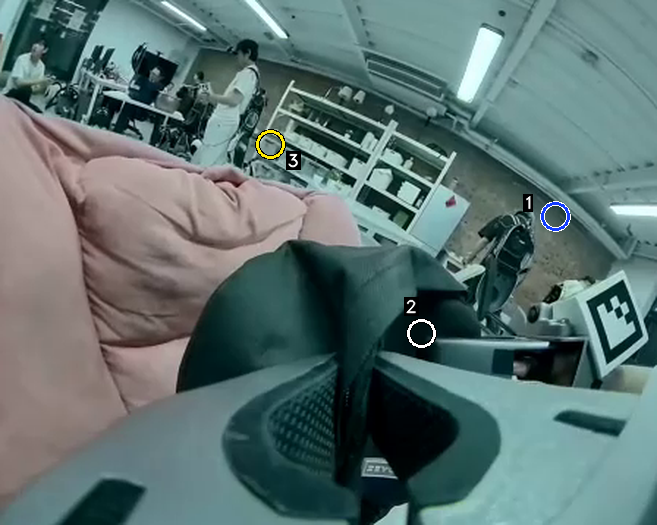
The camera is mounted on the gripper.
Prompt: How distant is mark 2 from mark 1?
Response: About 467 cm.

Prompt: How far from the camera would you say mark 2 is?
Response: About 16 cm.

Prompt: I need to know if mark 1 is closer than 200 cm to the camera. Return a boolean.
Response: False

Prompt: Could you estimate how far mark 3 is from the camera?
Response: About 351 cm.

